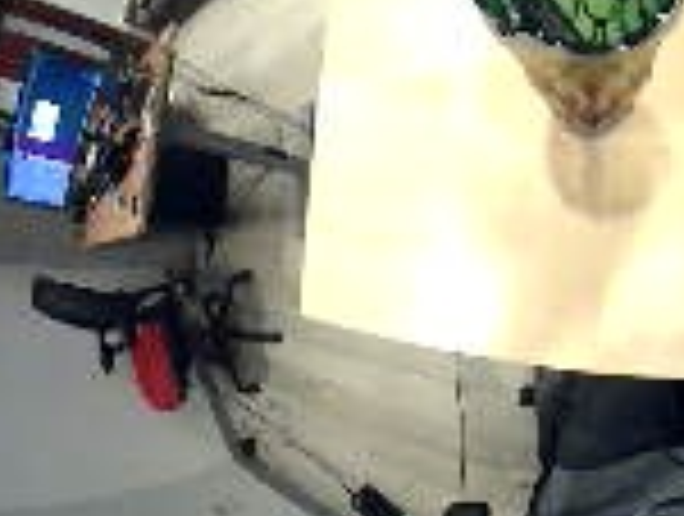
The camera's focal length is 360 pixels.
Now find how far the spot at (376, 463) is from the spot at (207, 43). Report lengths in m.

2.73 m.

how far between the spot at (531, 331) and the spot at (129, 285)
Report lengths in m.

2.02 m.

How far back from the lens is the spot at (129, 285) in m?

1.83 m.

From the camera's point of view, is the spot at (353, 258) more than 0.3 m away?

Yes.

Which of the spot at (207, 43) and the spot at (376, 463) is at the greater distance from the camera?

The spot at (207, 43).

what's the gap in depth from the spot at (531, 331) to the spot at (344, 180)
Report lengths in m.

0.17 m.

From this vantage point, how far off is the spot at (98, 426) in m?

1.41 m.

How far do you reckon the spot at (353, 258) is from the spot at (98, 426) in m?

1.69 m.

